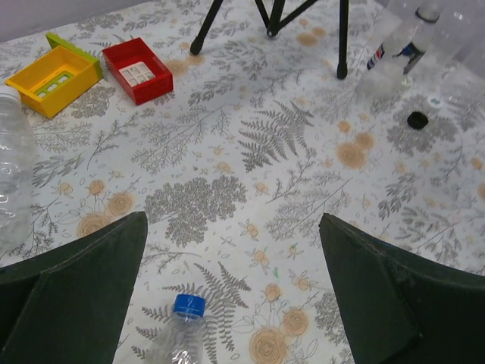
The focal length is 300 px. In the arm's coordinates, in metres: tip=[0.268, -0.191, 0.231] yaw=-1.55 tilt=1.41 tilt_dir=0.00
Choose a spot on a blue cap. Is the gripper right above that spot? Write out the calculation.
Blue cap: at (187, 303)
Going straight down, the gripper lands at: (210, 296)
Offset right in the picture ~ -0.024 m
Offset up in the picture ~ -0.014 m
Picture right, in the arm's axes = (cos(yaw), sin(yaw)) = (cos(-1.55), sin(-1.55)) = (0.021, -1.000)
Picture up, in the arm's axes = (-sin(yaw), cos(yaw)) = (1.000, 0.021)
Move = offset right * picture right + offset up * picture up = -0.024 * (0.021, -1.000) + (-0.014) * (1.000, 0.021) = (-0.015, 0.024) m
Goal = tip + move = (0.268, -0.191) + (-0.015, 0.024) = (0.253, -0.167) m
Length of the move = sqrt((-0.015)**2 + 0.024**2) = 0.028 m
Lined up (within 0.02 m)? 0.028 >= 0.02, so no
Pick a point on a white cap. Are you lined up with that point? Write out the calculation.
White cap: at (428, 11)
Going straight down, the gripper lands at: (210, 296)
Offset right in the picture ~ 0.261 m
Offset up in the picture ~ 0.333 m
Picture right, in the arm's axes = (cos(yaw), sin(yaw)) = (cos(-1.55), sin(-1.55)) = (0.021, -1.000)
Picture up, in the arm's axes = (-sin(yaw), cos(yaw)) = (1.000, 0.021)
Move = offset right * picture right + offset up * picture up = 0.261 * (0.021, -1.000) + 0.333 * (1.000, 0.021) = (0.338, -0.254) m
Goal = tip + move = (0.268, -0.191) + (0.338, -0.254) = (0.606, -0.445) m
Length of the move = sqrt(0.338**2 + (-0.254)**2) = 0.423 m
Lined up (within 0.02 m)? 0.423 >= 0.02, so no
